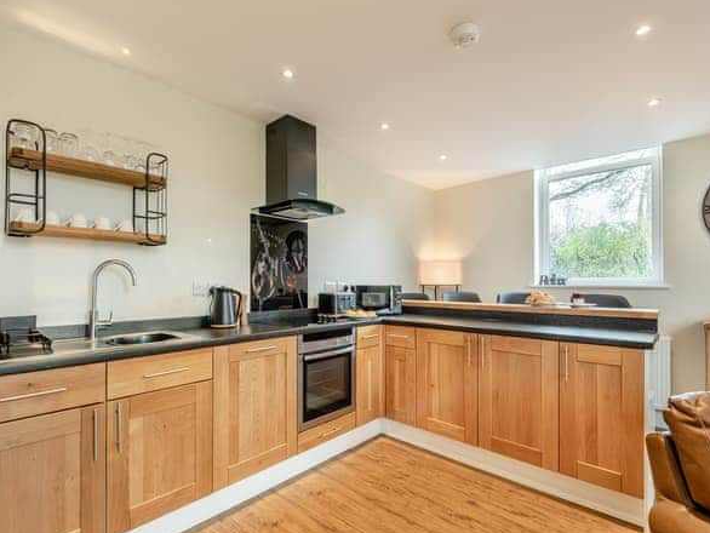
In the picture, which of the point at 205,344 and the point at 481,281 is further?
the point at 481,281

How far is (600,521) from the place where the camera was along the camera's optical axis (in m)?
1.91

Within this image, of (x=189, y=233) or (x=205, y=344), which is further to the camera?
(x=189, y=233)

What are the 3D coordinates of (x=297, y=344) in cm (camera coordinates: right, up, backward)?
(-38, -51, -237)

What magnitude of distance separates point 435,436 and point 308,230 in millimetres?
1965

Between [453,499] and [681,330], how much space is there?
2897 mm

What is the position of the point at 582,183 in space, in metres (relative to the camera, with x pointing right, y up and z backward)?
(2.56, 0.94, -4.21)

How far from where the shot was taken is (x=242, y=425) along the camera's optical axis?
206 cm

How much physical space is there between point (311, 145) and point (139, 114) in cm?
127

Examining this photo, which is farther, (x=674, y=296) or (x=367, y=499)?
(x=674, y=296)

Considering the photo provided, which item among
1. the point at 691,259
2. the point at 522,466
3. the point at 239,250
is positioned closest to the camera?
the point at 522,466

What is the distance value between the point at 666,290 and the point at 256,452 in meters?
3.91

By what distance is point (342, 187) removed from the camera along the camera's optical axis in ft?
12.3

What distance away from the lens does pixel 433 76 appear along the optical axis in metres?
2.35

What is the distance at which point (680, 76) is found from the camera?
236 centimetres

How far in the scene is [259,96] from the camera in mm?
2568

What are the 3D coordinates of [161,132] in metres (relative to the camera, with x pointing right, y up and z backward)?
(-1.27, 0.88, -2.38)

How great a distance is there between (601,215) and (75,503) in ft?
16.0

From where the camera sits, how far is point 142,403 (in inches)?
66.0

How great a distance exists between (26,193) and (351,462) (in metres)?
2.50

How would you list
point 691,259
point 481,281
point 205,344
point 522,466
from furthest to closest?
point 481,281
point 691,259
point 522,466
point 205,344

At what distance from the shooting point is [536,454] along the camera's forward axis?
2.18m

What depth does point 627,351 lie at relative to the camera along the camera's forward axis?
1898 millimetres
